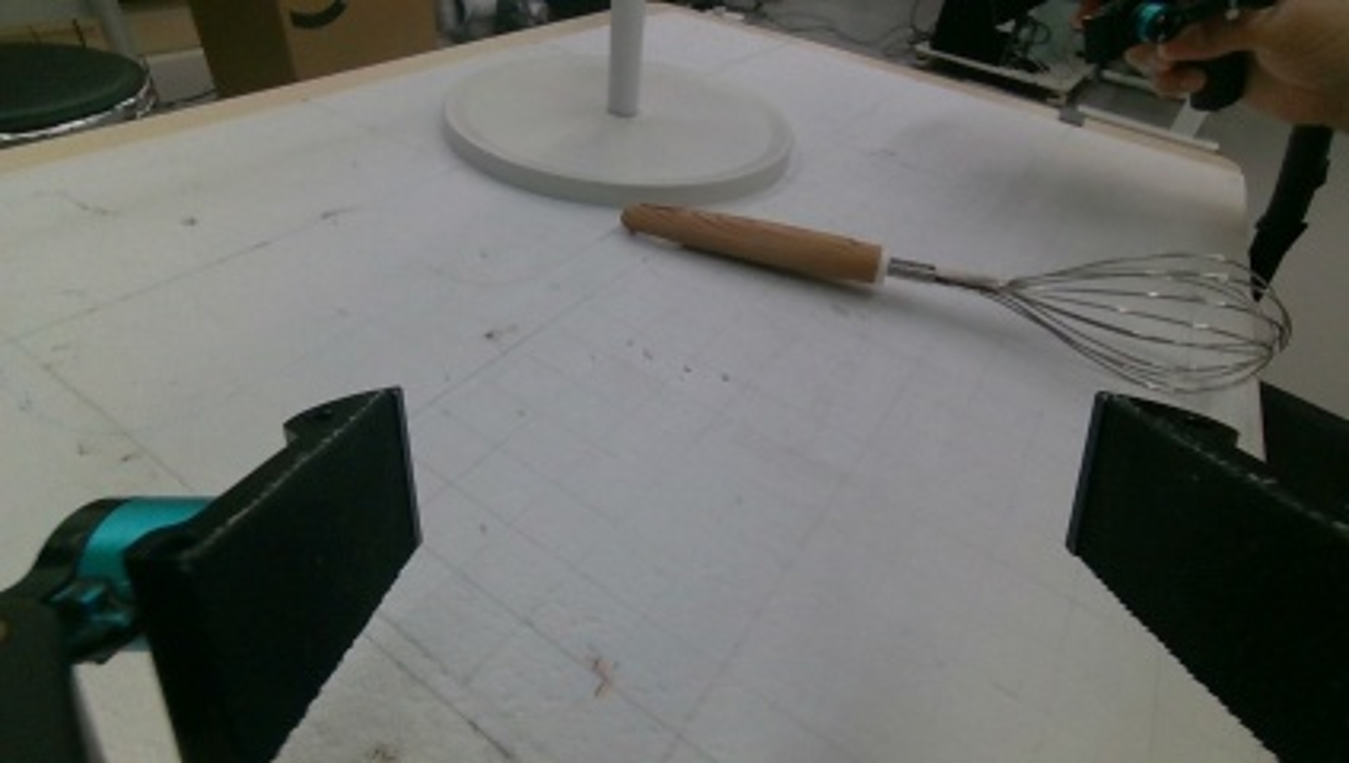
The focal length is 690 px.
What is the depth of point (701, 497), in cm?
21.6
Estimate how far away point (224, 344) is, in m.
0.241
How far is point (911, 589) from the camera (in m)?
0.199
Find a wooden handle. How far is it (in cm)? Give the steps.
Position in the image: (822, 255)
Edges: (625, 216), (881, 267)
Size in pixels = sqrt((881 - 625)**2 + (267 - 216)**2) = 261 px
Actual size ~ 12.2 cm
Distance = focal length * actual size / size in pixels = 690 * 12.2 / 261 = 32.3 cm
